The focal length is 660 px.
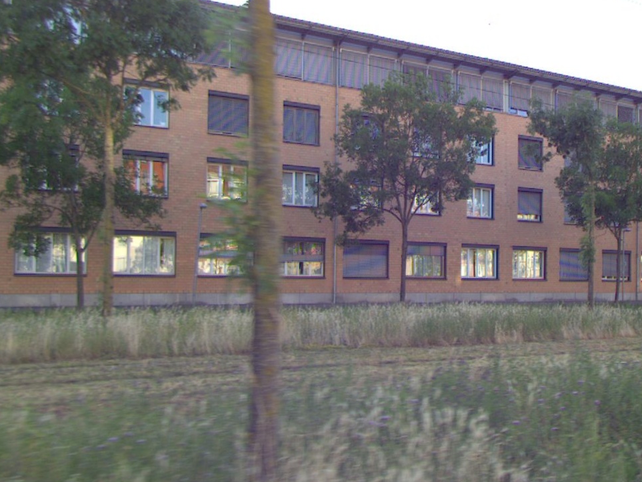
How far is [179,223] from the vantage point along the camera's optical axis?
32.3 m

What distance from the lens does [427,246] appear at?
37.4 m

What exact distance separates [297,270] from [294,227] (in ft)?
6.98

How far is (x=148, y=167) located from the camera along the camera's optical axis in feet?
106

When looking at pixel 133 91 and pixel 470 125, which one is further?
pixel 470 125

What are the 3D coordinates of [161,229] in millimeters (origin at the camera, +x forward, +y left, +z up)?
(32521, 7411, 483)

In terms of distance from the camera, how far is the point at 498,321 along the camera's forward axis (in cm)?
1396

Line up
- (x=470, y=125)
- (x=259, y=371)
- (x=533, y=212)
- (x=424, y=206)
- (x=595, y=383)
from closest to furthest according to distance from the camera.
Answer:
(x=595, y=383) → (x=259, y=371) → (x=470, y=125) → (x=424, y=206) → (x=533, y=212)

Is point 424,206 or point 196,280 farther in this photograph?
point 424,206

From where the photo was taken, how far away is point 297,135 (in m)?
34.6

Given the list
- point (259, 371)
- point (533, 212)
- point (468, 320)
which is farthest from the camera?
point (533, 212)

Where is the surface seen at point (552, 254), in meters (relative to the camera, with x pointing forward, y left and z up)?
(40.47, -14.83, -0.78)

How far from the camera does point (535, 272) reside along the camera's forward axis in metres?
39.8

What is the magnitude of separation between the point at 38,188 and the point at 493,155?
972 inches

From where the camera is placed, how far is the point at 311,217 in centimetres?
3470

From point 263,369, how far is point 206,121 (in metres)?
25.9

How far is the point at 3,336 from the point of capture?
35.9 feet

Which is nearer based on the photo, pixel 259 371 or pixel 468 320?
pixel 259 371

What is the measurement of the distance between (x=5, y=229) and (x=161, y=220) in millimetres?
6161

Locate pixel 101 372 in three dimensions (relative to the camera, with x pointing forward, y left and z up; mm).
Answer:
(8468, 2643, -1559)

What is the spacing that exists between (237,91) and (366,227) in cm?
3288

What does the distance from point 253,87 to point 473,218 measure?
1438 inches

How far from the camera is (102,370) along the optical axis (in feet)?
28.3
